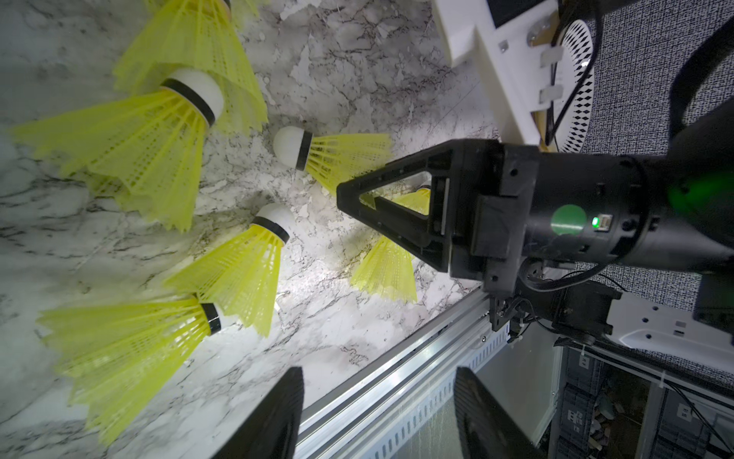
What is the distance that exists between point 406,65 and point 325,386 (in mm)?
299

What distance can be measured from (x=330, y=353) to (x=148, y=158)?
0.650 feet

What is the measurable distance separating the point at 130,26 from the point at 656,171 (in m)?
0.262

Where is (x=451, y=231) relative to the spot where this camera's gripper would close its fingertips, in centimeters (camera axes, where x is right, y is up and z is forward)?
(3.8, 5.2, 3.1)

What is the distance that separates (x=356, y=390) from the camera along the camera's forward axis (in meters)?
0.269

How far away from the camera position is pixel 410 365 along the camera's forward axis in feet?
1.048

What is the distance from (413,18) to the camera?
0.807 feet

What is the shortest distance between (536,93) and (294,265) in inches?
7.39

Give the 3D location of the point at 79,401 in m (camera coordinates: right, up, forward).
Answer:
(-0.119, -0.063, 0.103)

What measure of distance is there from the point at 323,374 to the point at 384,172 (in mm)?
190

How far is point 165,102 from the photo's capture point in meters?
0.122

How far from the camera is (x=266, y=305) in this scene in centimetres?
15.2

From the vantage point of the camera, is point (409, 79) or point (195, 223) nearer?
point (195, 223)

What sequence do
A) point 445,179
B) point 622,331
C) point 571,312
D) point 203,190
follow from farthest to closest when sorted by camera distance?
point 571,312 → point 622,331 → point 203,190 → point 445,179

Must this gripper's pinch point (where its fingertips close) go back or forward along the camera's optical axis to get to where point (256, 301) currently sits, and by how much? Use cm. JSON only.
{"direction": "forward", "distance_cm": 5.0}

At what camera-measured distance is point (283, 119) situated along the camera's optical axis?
0.609 ft

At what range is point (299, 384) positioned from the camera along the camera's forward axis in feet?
0.290

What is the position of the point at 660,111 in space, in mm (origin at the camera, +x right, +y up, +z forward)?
(571, 229, 509)

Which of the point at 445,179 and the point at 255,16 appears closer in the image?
the point at 445,179

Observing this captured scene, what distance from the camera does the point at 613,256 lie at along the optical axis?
0.124 m

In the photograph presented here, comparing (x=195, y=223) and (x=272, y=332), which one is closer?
(x=195, y=223)

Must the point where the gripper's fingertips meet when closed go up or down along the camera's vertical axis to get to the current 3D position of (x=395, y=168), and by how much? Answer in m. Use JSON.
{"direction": "up", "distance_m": 0.085}

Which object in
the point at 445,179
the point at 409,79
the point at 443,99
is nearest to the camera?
the point at 445,179

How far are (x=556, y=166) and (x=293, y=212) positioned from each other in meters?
0.169

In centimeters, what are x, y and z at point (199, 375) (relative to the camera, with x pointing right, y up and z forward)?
(-12.0, -9.1, 17.6)

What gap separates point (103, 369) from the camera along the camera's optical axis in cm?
10.9

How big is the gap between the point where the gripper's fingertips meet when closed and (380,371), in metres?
0.213
